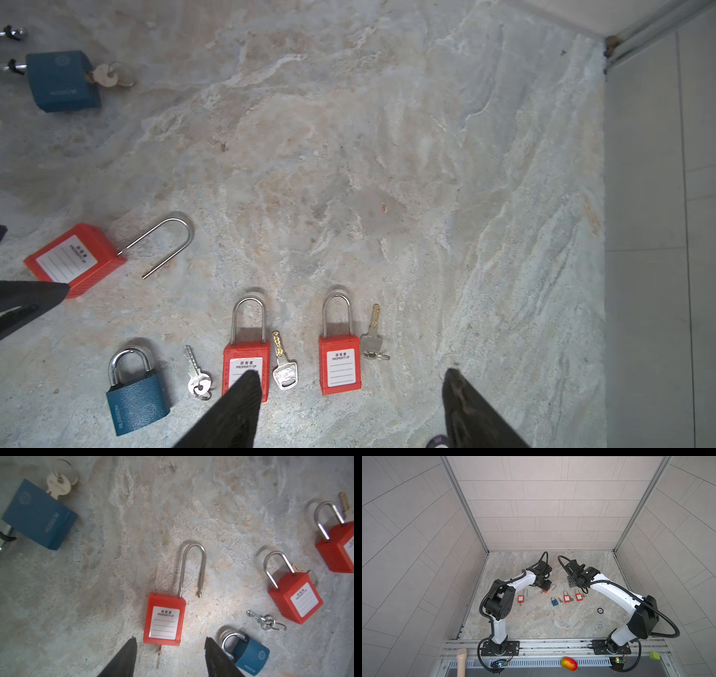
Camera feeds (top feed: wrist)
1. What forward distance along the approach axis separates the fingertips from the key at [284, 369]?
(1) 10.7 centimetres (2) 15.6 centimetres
(1)
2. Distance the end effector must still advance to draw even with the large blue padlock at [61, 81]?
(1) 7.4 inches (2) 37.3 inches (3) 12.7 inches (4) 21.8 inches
(1)
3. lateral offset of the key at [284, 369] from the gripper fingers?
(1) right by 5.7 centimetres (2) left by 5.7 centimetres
(2)
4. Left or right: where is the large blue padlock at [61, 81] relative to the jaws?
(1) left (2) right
(1)
